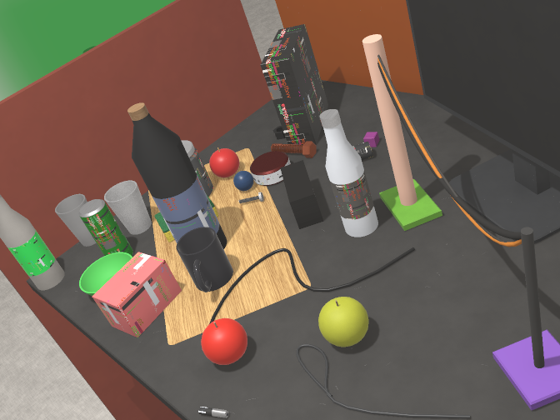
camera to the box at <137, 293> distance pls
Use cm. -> 102.7
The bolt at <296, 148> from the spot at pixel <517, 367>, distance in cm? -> 70.8
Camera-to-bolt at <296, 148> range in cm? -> 133.7
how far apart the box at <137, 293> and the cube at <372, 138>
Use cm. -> 56.8
